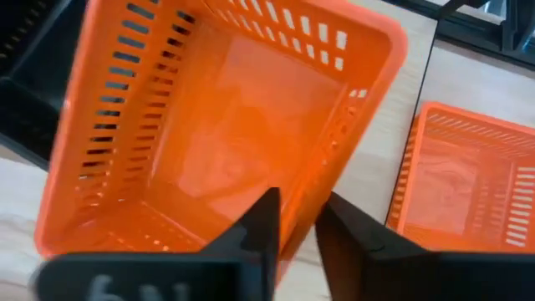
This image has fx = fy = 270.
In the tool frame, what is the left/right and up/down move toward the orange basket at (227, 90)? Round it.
Left by 4 cm and up by 3 cm
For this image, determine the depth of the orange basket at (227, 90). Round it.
15 cm
